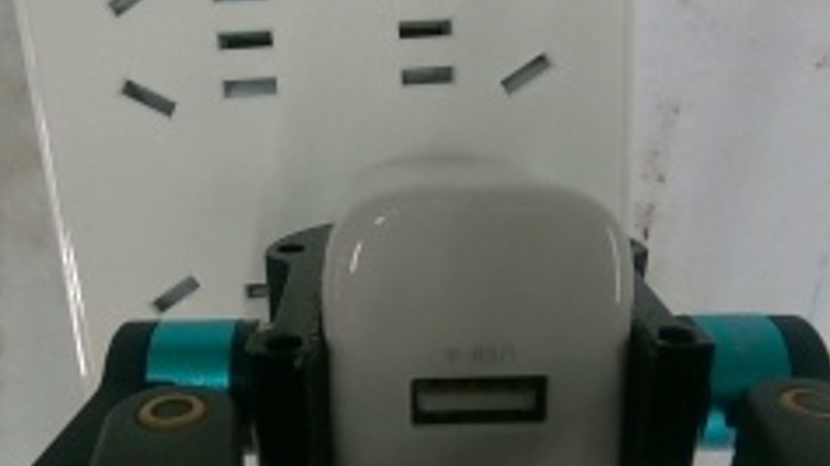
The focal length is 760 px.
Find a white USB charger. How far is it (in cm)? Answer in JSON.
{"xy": [471, 439], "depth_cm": 8.3}
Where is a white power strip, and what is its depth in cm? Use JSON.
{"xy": [313, 71], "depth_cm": 10.7}
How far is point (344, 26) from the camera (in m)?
0.11
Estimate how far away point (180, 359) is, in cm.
7.6
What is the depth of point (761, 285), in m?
0.15
